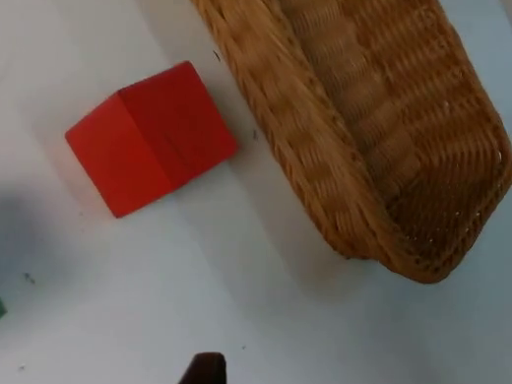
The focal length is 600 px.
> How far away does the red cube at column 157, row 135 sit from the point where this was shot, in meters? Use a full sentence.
The distance from the camera to the red cube at column 157, row 135 is 0.265 m.
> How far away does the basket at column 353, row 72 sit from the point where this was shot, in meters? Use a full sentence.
The distance from the camera to the basket at column 353, row 72 is 0.464 m.
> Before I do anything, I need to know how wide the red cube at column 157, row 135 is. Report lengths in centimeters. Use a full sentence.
The span of the red cube at column 157, row 135 from edge to edge is 4.8 cm.
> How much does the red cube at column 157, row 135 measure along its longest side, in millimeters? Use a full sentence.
The real-world length of the red cube at column 157, row 135 comes to approximately 69 mm.
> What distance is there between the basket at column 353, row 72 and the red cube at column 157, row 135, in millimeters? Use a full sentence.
The 3D distance between the basket at column 353, row 72 and the red cube at column 157, row 135 comes to 244 mm.
